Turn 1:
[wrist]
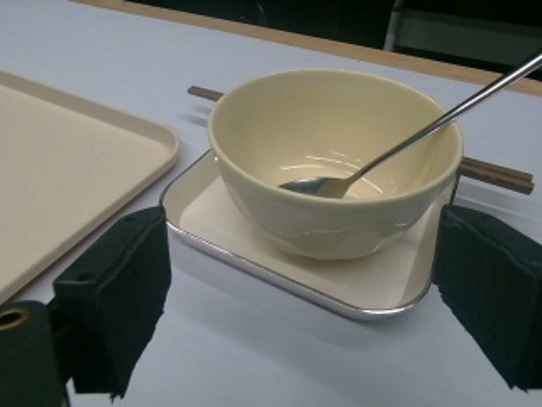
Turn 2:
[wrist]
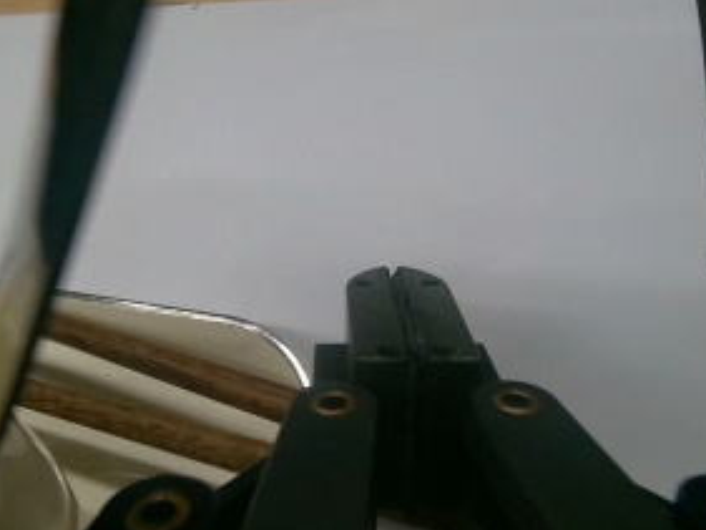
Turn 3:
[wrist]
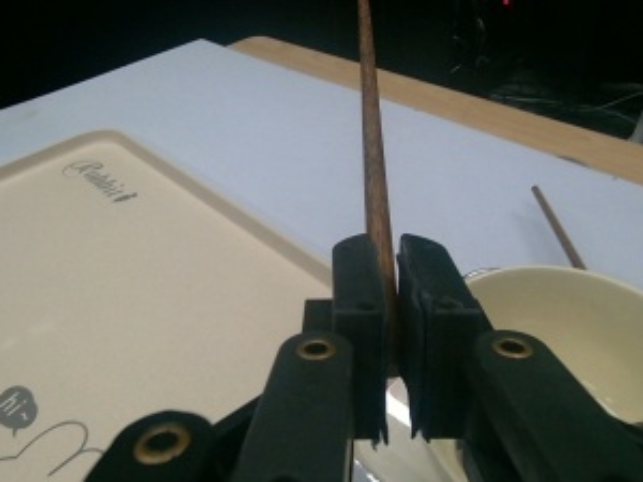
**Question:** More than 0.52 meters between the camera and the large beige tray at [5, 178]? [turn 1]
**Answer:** No.

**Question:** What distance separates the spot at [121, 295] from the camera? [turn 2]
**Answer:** 0.163 meters, roughly.

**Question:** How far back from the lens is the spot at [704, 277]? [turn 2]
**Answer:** About 0.129 meters.

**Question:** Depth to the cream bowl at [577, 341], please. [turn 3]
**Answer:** I'd estimate 0.213 meters.

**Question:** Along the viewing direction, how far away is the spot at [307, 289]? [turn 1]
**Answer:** The depth is 0.173 meters.

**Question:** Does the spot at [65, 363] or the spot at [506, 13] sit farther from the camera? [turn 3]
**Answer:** the spot at [506, 13]

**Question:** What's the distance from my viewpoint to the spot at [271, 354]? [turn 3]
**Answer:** 0.270 meters.

